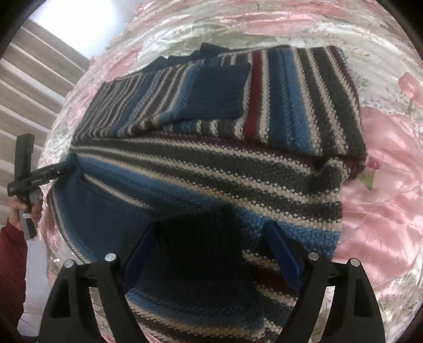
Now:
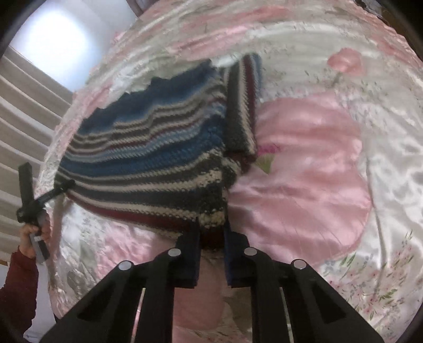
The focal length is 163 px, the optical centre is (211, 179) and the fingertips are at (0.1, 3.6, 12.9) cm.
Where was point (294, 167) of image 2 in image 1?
[391, 188]
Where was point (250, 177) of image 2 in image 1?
[354, 190]
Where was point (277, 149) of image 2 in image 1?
[377, 166]
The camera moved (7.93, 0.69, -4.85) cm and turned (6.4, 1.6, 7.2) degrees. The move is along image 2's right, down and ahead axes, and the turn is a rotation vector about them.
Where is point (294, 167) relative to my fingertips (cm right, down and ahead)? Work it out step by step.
In image 1: (391, 188)
Lens distortion: too large to triangulate
Depth by eye ≈ 12.4 cm
Right of the camera ≈ 7.0 cm
Down from the camera ≈ -1.1 cm
From the fingertips = (right, down, depth) − fingertips = (7.0, -1.1, 12.4) − (0.1, 3.6, 12.9) = (6.9, -4.7, -0.5) cm
Between the fingers? no
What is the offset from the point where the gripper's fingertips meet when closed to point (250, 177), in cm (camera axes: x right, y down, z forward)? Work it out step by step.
In image 1: (354, 190)
Lens distortion: too large to triangulate
Depth by eye ≈ 14.2 cm
Right of the camera = (x − centre x) × depth / focal length = (250 − 211) × 14.2 / 163 = 3.4 cm
Down from the camera = (y − centre y) × depth / focal length = (177 − 179) × 14.2 / 163 = -0.2 cm
From the fingertips = (right, down, depth) − fingertips = (3.4, -0.2, 14.2) − (0.1, 3.6, 12.9) = (3.3, -3.8, 1.3) cm
Between the fingers? no
